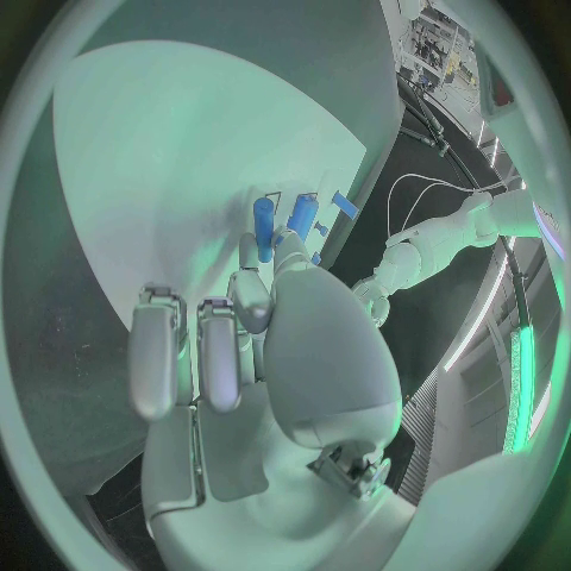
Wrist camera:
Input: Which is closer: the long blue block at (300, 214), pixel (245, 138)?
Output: pixel (245, 138)
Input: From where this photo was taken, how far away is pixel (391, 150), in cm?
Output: 47.3
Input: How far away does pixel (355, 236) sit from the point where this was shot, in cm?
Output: 66.3
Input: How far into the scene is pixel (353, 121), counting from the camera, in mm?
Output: 162
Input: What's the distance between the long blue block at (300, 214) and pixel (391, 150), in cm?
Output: 67.2
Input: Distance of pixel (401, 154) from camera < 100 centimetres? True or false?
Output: true
